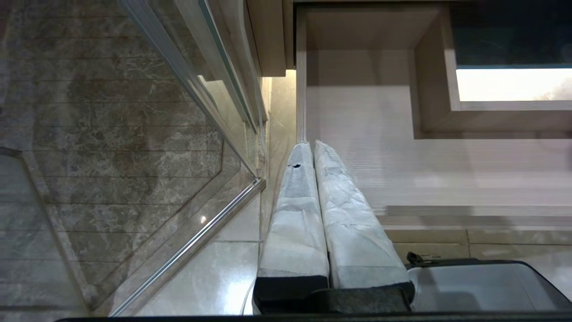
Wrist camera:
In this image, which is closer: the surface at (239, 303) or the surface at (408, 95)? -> the surface at (408, 95)
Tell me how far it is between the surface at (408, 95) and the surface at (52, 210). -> about 0.899 m
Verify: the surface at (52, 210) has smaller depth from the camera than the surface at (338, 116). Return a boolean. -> false
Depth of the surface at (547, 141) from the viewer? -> about 0.521 m
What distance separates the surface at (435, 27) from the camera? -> about 0.477 m
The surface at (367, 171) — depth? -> about 0.523 m
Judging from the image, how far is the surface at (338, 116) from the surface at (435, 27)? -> about 0.212 m
